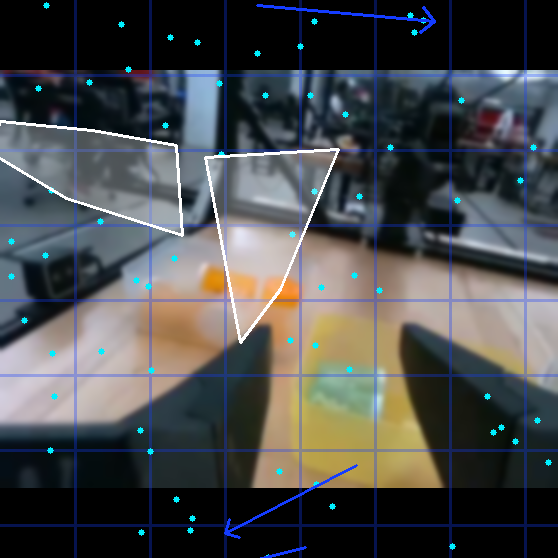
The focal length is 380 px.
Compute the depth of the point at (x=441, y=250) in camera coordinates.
717 millimeters.

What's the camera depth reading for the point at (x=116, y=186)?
853 millimeters.

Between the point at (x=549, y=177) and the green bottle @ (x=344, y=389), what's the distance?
5413 millimeters.

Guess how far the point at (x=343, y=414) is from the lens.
237 millimeters.

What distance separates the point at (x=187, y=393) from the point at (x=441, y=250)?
736 millimeters.

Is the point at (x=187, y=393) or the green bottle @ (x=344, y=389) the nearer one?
The point at (x=187, y=393).

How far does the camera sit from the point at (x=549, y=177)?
4377 millimeters.

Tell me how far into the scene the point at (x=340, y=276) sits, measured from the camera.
591 millimeters.

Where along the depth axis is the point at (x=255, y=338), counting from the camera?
94 millimeters.

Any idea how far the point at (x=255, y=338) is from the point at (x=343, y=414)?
167 millimeters.

